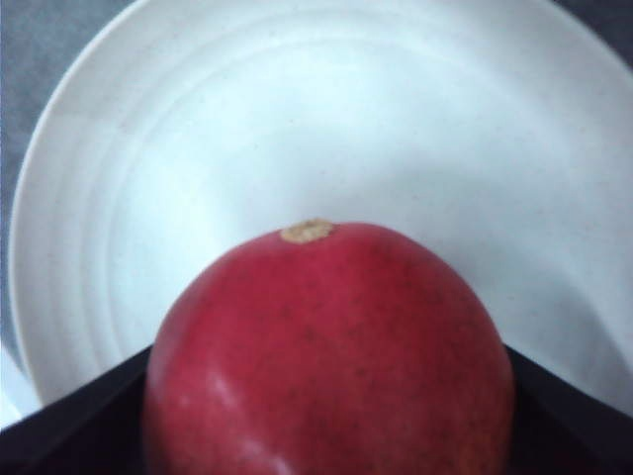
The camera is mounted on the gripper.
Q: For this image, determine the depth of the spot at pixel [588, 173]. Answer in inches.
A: The camera is 4.9 inches from the spot at pixel [588, 173].
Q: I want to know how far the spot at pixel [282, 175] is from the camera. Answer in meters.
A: I'd say 0.146 meters.
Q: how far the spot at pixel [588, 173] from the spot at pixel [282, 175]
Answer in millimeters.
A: Roughly 90 millimeters.
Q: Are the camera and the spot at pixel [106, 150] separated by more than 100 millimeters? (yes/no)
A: yes
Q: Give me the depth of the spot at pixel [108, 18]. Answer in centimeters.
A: Approximately 15.4 centimeters.
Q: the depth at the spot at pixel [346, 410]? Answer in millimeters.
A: That's 72 millimeters.
